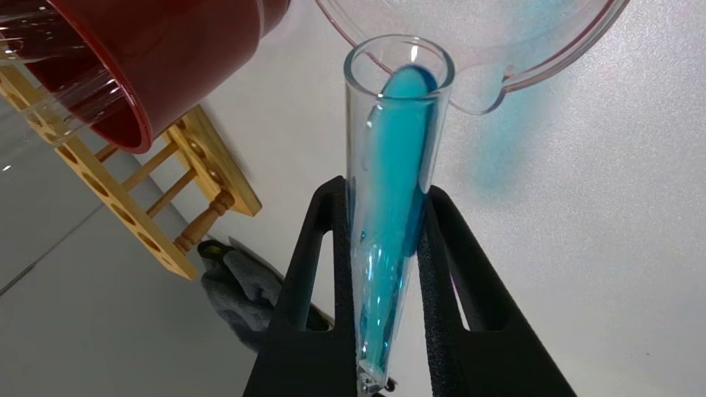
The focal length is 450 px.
In this image, the depth of the point at column 214, row 194 is roughly 39.4 centimetres.
The real-world distance between the container at column 556, row 40 and the point at column 12, row 161 is approximately 48.3 centimetres.
The point at column 635, row 167 has a depth from the camera of 16.0 centimetres.
The depth of the dark-red cup at column 134, row 40 is 13.6 centimetres.
The camera sees the container at column 556, row 40 at a depth of 14.5 centimetres.
The range from the camera to the point at column 132, row 106 is 14.2 centimetres.
The distance from the camera to the point at column 12, row 161 comes out to 42.3 centimetres.
